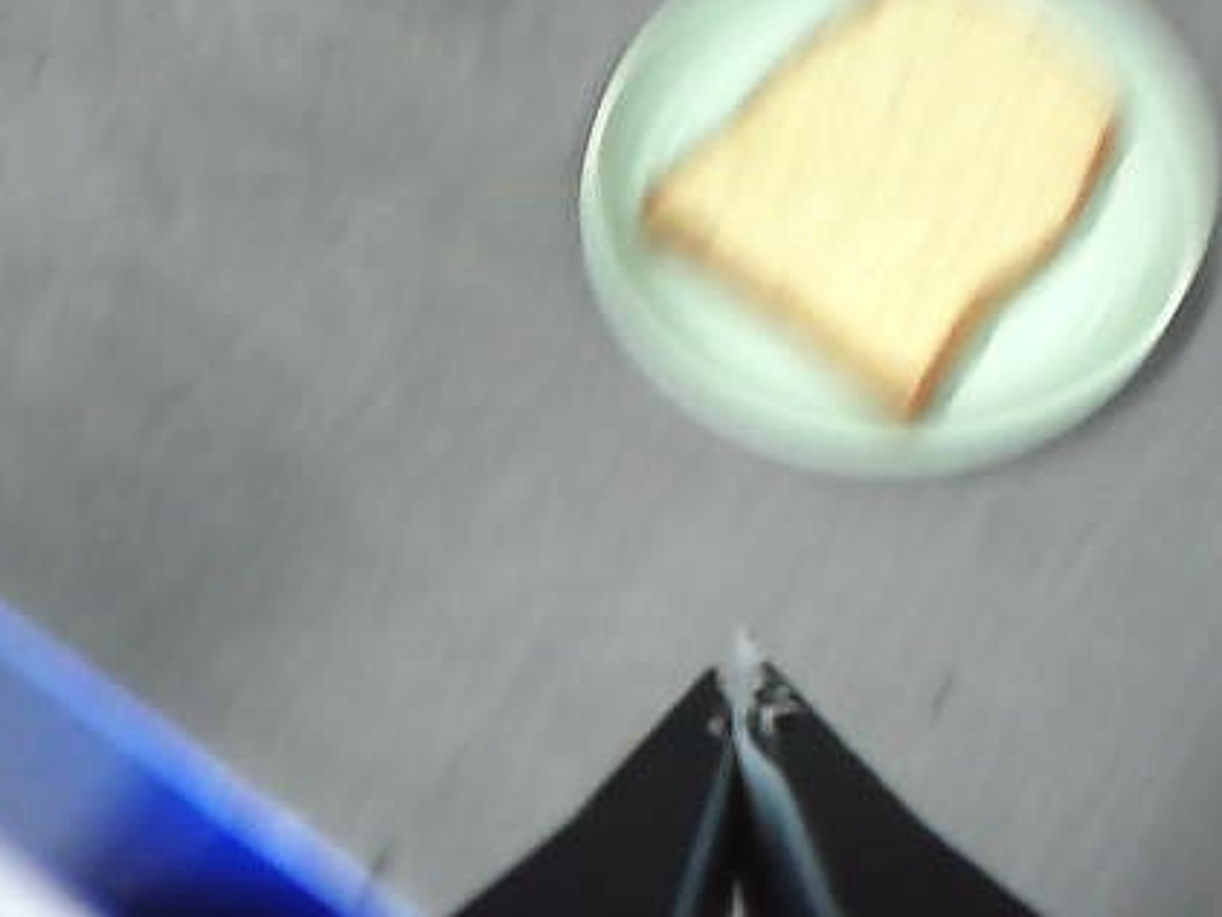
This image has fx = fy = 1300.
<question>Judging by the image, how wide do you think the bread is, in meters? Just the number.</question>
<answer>0.112</answer>
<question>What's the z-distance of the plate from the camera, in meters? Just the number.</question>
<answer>0.426</answer>
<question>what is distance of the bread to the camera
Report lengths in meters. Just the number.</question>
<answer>0.431</answer>
